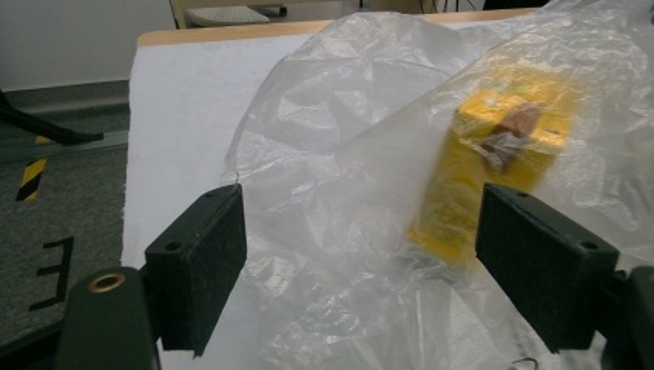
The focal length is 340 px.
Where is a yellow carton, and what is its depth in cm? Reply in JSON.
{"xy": [511, 124], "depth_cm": 12.7}
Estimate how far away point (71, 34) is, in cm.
112.5
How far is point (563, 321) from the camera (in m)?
0.069
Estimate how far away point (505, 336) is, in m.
0.164
